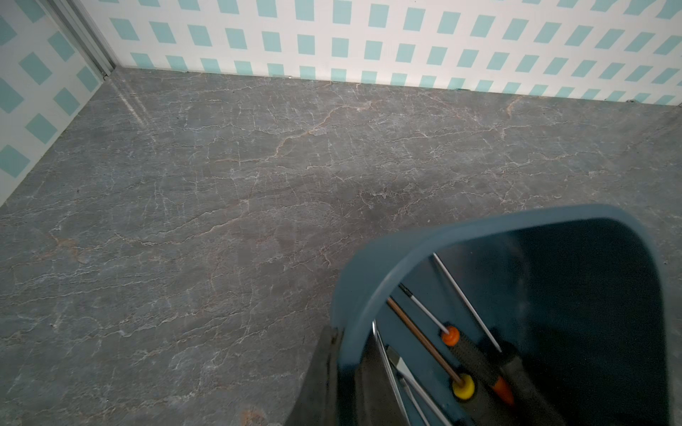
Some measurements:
How far away does the surface at column 406, row 41 sit from the point where this was shot?
A) 423 mm
B) 212 mm

A

Need depth of the surface at column 167, row 339 from the camera.
A) 338 mm
B) 215 mm
C) 136 mm
D) 533 mm

B

Length of the straight line joining the surface at column 592, row 152 and the surface at column 220, row 27?
A) 1407 mm
B) 656 mm

B

From where this photo was taken, how far away is the surface at column 220, row 27?
A) 400 mm
B) 878 mm
C) 1928 mm
D) 182 mm

A

What is the Euclidean distance between the surface at column 167, row 339 and the surface at column 151, row 156?
A) 224 mm
B) 874 mm
C) 1723 mm
D) 443 mm

A

How far away from the viewer does the surface at column 489, row 150 sit?
A) 380 mm
B) 195 mm

A

From where the camera is, is the surface at column 151, row 156 the more distant one compared to the surface at column 592, row 152?
A) No
B) Yes

A

distance from camera to the surface at column 326, row 88?
A) 252 mm
B) 426 mm
C) 149 mm

B

